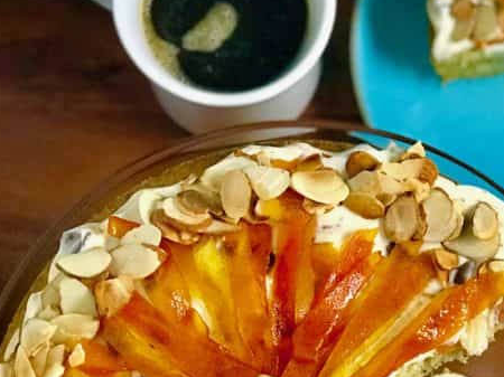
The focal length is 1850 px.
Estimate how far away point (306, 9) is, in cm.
74.3
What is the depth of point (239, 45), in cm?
74.3
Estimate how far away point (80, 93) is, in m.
0.776
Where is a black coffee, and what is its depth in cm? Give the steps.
Location: (226, 15)
Opposite edges: (148, 8), (306, 21)
Size in the image = sqrt((306 - 148)**2 + (21 - 8)**2) = 159 px
Physical size ~ 6.4 cm
Distance from the camera = focal length * physical size / size in the image = 1850 * 6.4 / 159 = 74.5 cm
